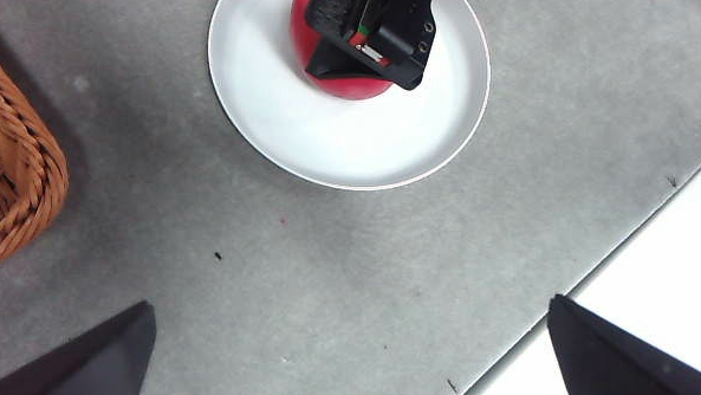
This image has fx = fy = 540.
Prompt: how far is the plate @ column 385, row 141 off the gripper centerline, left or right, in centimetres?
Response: 2.0 centimetres to the right

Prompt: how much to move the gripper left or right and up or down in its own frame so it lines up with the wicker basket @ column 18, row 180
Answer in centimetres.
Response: 17.8 centimetres to the left, 2.7 centimetres down

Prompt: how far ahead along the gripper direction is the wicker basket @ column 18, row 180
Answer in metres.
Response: 0.163 metres

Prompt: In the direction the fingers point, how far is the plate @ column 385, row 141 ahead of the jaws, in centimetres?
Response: 24.1 centimetres

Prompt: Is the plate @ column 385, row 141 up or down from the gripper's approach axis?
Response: down

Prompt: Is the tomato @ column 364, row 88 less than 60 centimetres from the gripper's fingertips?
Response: yes

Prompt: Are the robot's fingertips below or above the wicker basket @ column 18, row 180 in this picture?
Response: below

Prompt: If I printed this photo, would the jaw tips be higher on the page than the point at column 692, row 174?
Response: no

